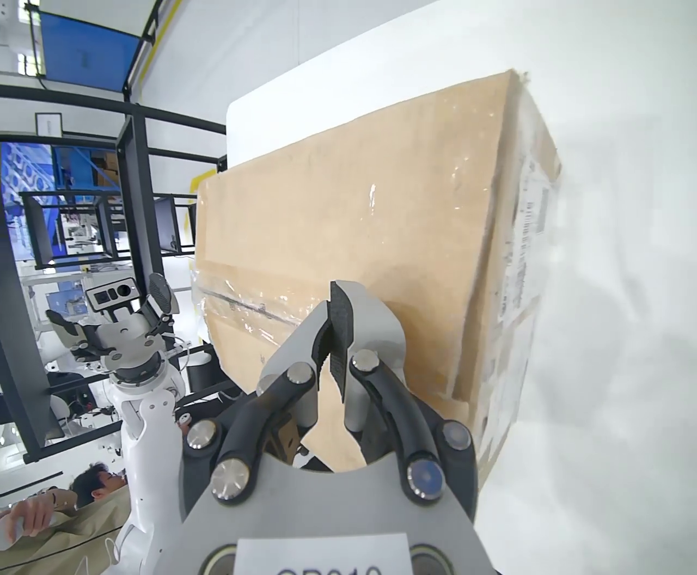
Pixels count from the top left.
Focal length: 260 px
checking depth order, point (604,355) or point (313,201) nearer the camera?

The nearer one is point (313,201).

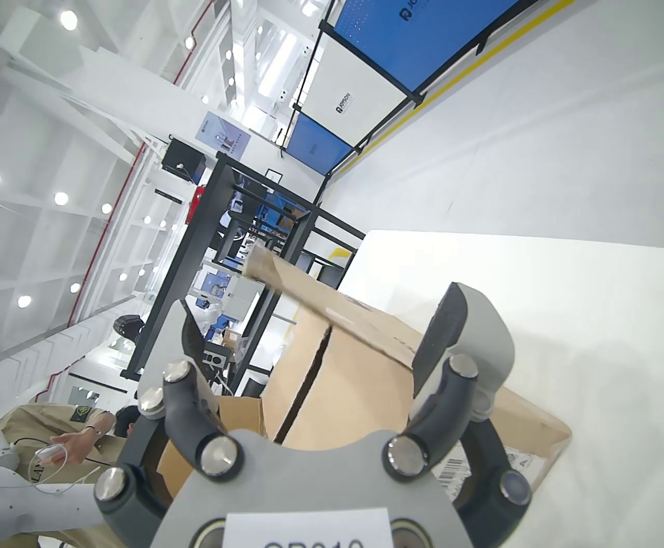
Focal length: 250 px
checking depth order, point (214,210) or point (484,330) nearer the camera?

The nearer one is point (484,330).

